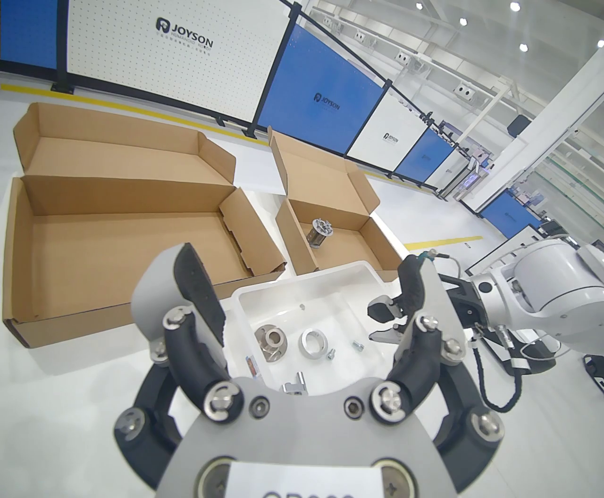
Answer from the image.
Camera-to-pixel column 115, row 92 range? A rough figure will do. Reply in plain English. Pixel column 115, row 92 is at a depth of 1.3 m.
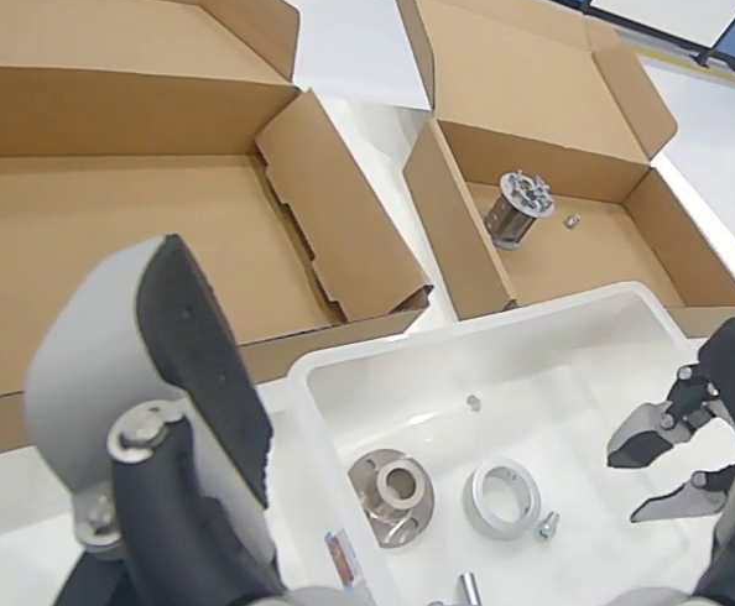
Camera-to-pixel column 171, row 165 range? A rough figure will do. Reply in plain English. Pixel column 171, row 165 is at a depth of 0.5 m.
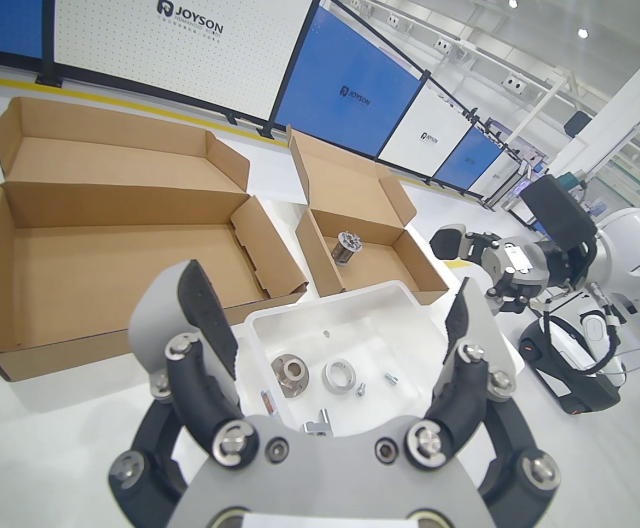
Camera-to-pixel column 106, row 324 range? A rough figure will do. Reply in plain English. Pixel column 106, row 324 is at a depth of 0.3 m.
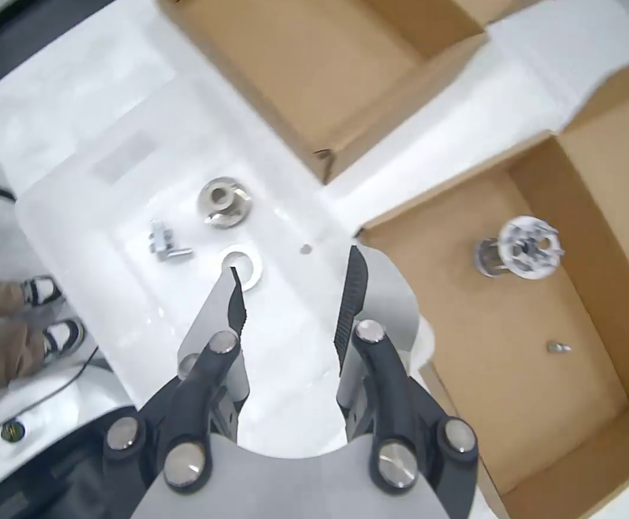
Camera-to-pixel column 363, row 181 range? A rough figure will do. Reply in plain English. Pixel column 363, row 181 is at a depth of 0.3 m.
